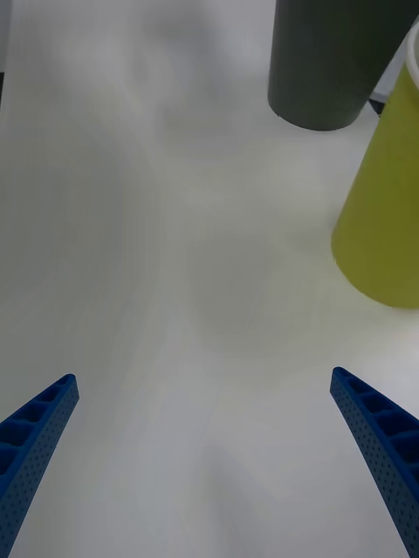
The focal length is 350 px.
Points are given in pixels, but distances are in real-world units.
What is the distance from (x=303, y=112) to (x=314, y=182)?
12.0 centimetres

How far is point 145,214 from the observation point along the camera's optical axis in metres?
0.460

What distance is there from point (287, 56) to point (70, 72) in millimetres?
380

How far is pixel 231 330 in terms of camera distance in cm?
38.9

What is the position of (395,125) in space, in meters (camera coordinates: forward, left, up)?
(0.272, -0.152, 0.125)

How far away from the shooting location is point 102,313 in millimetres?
387

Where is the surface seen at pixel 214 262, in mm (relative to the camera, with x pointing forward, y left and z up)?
(431, -10, 24)

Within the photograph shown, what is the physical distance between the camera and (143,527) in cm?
29.5

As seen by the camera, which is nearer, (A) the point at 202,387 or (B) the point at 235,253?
(A) the point at 202,387

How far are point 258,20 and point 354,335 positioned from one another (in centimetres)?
71.5

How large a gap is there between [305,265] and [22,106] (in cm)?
51.4

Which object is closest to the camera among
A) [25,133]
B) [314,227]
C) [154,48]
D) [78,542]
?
[78,542]

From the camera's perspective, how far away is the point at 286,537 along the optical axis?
11.72 inches

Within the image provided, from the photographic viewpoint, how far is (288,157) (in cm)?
52.9

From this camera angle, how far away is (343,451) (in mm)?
333

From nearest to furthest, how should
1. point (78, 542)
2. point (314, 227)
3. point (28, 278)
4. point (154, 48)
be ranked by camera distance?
point (78, 542), point (28, 278), point (314, 227), point (154, 48)

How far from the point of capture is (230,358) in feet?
1.225

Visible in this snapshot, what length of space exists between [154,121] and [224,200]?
0.643 feet

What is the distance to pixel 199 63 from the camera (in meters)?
0.640

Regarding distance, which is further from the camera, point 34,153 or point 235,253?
point 34,153

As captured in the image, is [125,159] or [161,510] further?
[125,159]

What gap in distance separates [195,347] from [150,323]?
0.186 feet

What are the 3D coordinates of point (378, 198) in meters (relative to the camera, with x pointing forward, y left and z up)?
(0.319, -0.161, 0.078)
